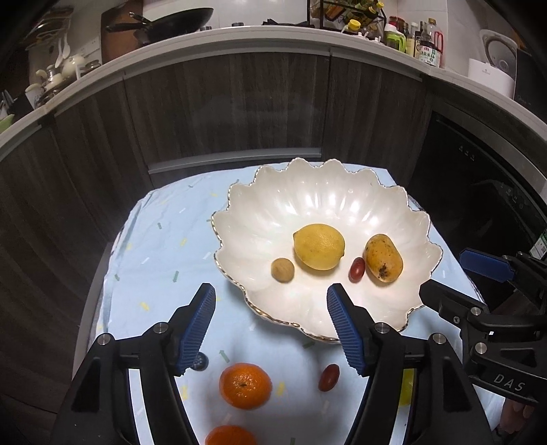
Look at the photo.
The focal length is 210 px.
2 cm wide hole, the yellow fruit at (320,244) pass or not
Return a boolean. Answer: false
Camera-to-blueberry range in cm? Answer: 17.2 cm
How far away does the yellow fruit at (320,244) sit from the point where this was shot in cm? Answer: 22.4 cm
